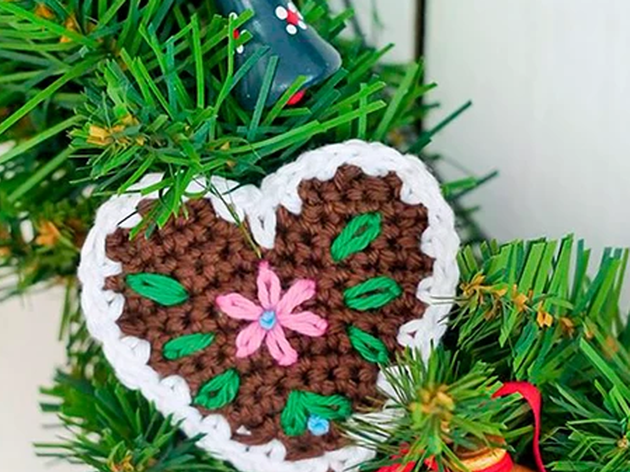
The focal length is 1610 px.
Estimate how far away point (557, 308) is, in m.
0.34
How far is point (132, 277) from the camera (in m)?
0.34
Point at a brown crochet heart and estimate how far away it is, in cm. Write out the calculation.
Location: (322, 339)
Edges: (122, 333), (431, 269)
Apparent size = sqrt((431 - 122)**2 + (333 - 269)**2) = 316 px
Real size ~ 6.8 cm
Depth = focal length * real size / apparent size = 1610 * 6.8 / 316 = 34.6 cm
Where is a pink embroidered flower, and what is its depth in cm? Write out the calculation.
Location: (272, 316)
Edges: (219, 308), (326, 322)
Apparent size = sqrt((326 - 219)**2 + (322 - 308)**2) = 108 px
Real size ~ 2.3 cm
Depth = focal length * real size / apparent size = 1610 * 2.3 / 108 = 34.3 cm
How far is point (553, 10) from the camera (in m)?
0.37
